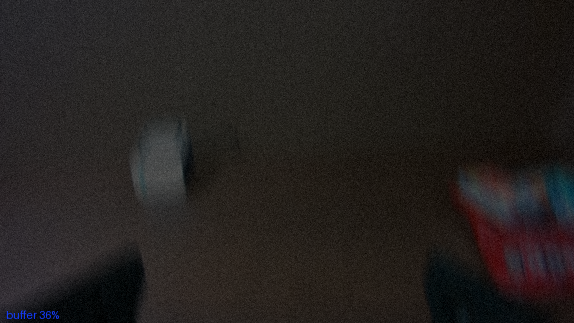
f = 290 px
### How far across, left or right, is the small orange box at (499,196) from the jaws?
Right by 25.6 cm.

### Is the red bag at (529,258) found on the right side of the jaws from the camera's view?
Yes.

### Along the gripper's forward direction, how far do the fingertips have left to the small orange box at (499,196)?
22.6 cm.

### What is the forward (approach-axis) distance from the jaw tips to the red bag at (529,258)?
15.6 cm.

